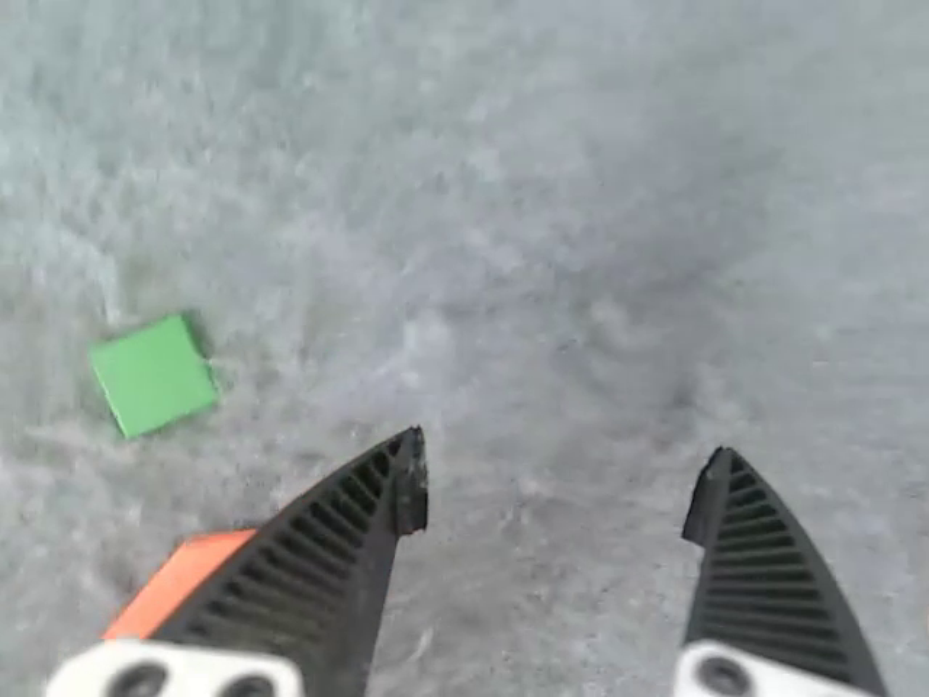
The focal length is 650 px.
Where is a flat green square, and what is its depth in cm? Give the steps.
Pixel: (153, 375)
Edge pixels: (136, 329), (173, 422)
Apparent size = sqrt((173 - 136)**2 + (422 - 329)**2) = 100 px
Real size ~ 3.8 cm
Depth = focal length * real size / apparent size = 650 * 3.8 / 100 = 24.7 cm
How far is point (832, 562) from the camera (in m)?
0.33
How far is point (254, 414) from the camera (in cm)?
26.0
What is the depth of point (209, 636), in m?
0.08
